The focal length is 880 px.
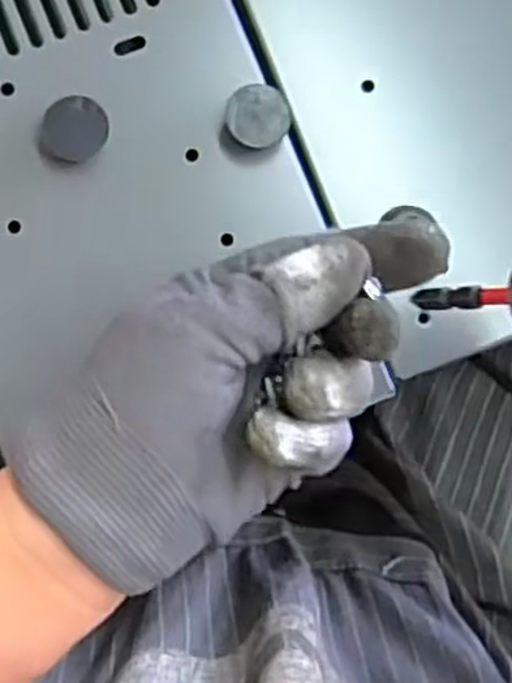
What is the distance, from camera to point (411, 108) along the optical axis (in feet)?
1.182

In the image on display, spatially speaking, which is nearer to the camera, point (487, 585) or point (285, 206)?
point (285, 206)

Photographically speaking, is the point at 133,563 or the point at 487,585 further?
the point at 487,585

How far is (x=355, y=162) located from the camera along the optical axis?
356 mm

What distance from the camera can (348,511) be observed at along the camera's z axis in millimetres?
500

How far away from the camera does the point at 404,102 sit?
361mm

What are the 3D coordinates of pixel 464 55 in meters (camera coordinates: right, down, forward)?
(0.087, -0.119, 0.364)

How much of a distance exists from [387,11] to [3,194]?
17.5 centimetres

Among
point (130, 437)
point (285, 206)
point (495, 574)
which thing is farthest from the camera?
point (495, 574)

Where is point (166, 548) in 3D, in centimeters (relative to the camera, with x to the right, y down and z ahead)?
(-2.6, 6.0, 26.0)

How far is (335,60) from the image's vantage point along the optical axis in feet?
1.186

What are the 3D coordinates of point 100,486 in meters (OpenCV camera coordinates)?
(-0.043, 0.040, 0.246)

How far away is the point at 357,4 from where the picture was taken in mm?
365

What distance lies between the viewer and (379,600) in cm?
41.6

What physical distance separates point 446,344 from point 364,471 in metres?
0.201

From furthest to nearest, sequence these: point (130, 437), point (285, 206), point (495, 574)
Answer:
point (495, 574) → point (285, 206) → point (130, 437)

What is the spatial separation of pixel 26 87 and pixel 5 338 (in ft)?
0.330

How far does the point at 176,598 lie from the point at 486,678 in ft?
0.429

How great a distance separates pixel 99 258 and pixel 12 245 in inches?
1.34

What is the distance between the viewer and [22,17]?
351 mm

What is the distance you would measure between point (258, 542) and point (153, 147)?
0.683 feet

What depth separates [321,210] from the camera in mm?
350
